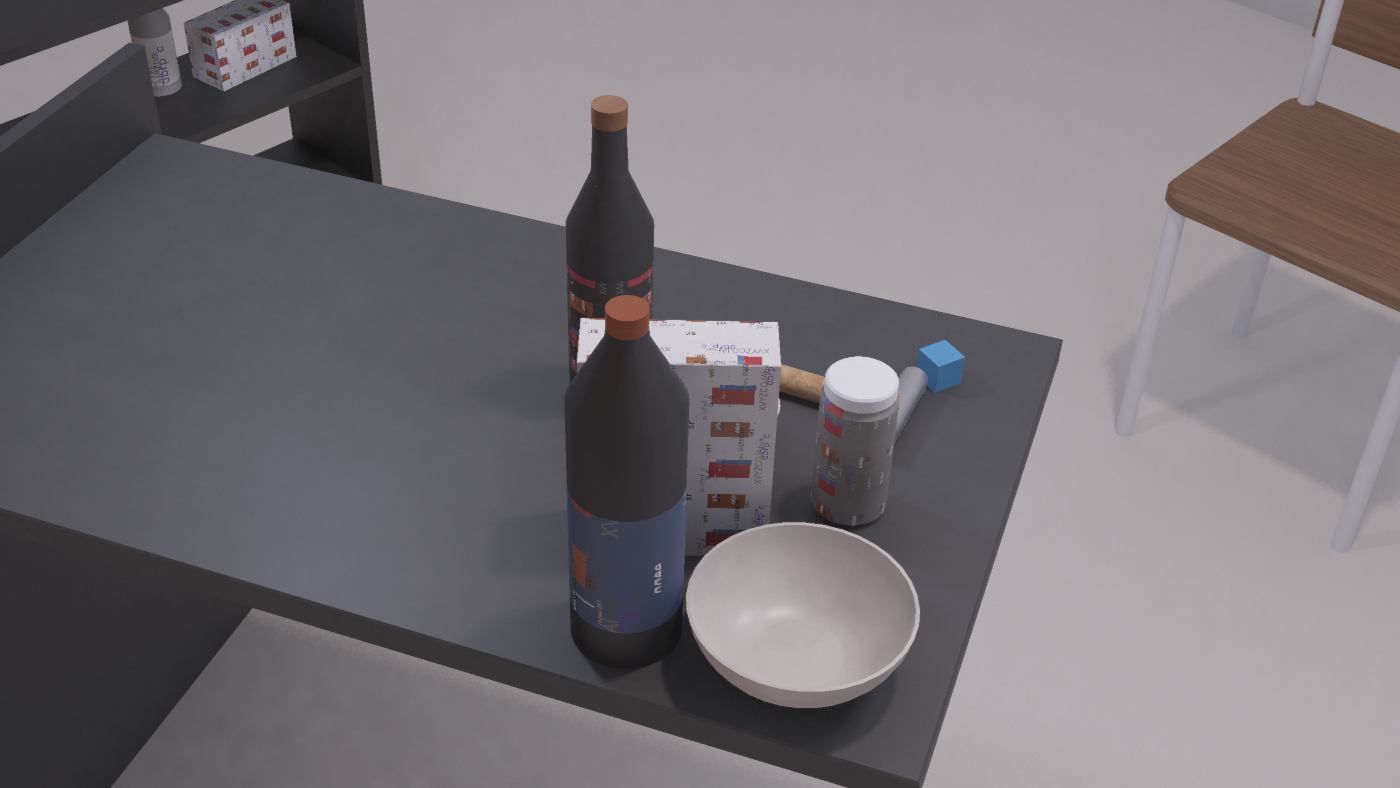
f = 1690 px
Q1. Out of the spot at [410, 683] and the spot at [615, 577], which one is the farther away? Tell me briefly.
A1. The spot at [410, 683], I'd say.

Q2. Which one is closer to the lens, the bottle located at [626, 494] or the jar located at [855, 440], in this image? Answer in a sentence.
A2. The nearer one is the bottle.

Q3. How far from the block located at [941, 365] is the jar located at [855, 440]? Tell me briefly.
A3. Close to 0.23 metres.

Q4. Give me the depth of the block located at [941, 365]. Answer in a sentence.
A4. I'd say 1.56 metres.

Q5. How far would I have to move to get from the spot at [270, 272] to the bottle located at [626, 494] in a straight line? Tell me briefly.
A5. 0.66 metres

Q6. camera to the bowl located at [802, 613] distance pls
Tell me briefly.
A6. Somewhere near 1.35 metres.

